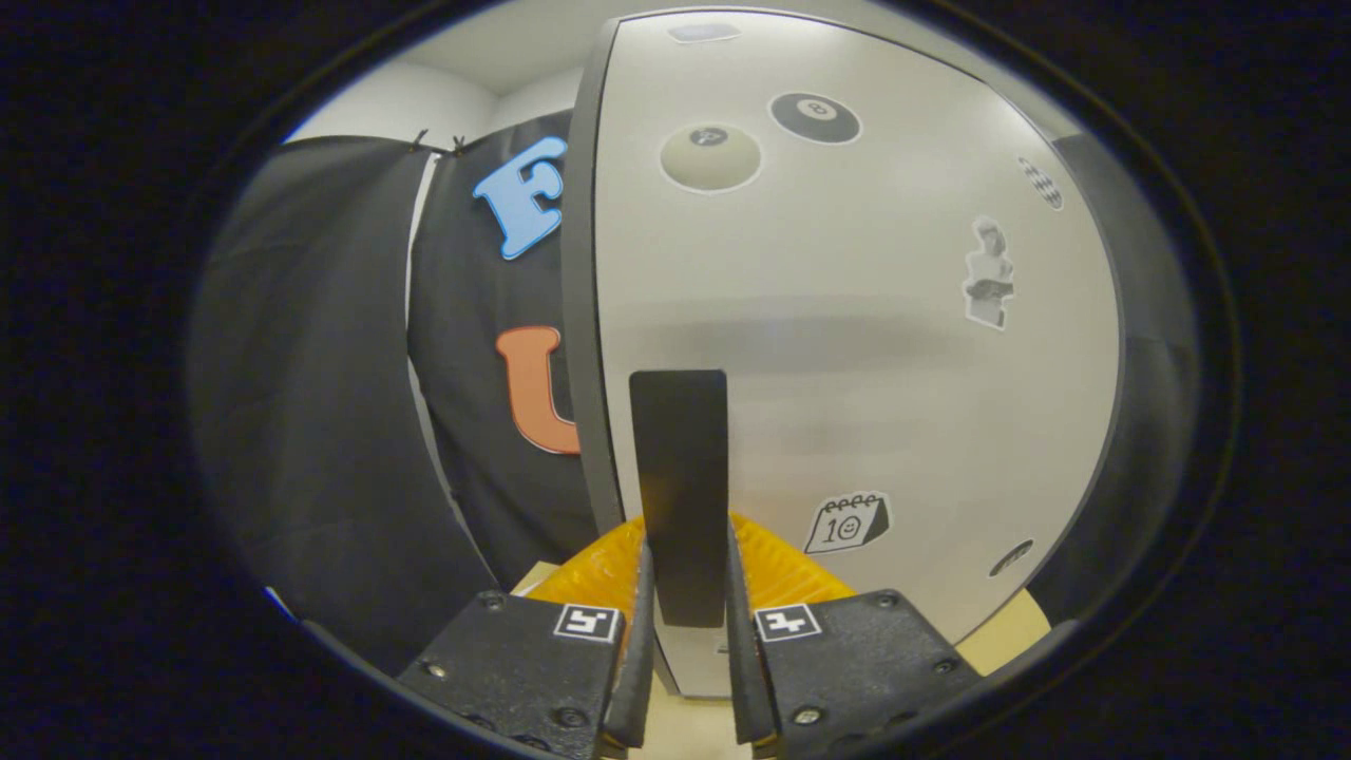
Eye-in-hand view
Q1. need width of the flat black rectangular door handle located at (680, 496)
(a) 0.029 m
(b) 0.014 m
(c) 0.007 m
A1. a

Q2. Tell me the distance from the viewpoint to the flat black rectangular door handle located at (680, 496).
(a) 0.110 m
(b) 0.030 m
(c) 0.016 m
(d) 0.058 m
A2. a

